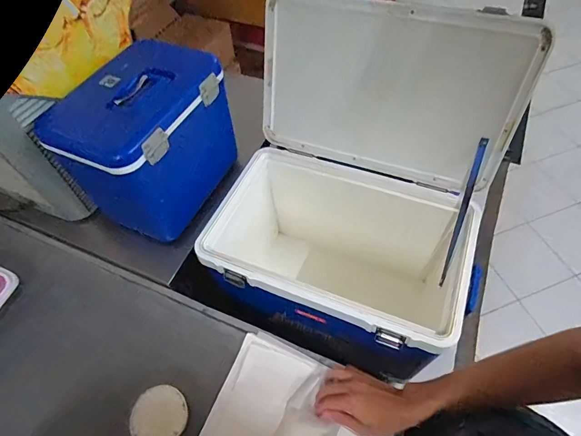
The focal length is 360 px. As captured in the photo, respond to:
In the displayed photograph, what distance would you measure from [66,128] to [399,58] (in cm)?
61.9

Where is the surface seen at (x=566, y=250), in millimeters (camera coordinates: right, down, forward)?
(1204, 144, 1591)

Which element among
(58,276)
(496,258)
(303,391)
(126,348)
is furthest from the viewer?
(496,258)

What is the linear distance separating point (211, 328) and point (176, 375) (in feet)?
0.332

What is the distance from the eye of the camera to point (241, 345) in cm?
69.2

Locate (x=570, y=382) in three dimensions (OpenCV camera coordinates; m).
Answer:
(0.329, 0.193, 0.428)

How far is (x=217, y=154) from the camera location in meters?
0.809

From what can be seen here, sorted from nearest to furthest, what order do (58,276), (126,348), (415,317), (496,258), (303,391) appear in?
(303,391)
(126,348)
(58,276)
(415,317)
(496,258)

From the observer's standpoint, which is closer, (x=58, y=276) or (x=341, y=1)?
(x=341, y=1)

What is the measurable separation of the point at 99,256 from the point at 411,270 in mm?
750

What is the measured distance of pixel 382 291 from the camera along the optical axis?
103.1cm

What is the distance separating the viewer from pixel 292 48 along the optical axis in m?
0.768

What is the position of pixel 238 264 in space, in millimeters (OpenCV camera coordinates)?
(-97, 86, 680)

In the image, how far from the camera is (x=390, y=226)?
0.858 m

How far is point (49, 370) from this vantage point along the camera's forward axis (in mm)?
685

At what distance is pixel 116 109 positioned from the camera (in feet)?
2.128

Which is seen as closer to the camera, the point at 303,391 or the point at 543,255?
the point at 303,391

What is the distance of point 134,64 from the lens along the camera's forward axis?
2.329 ft

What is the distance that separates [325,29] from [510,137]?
39.7cm

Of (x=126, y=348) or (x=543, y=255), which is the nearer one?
(x=126, y=348)

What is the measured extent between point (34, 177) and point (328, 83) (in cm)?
64.5

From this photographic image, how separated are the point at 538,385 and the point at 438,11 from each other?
1.850 feet

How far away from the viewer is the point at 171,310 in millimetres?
733
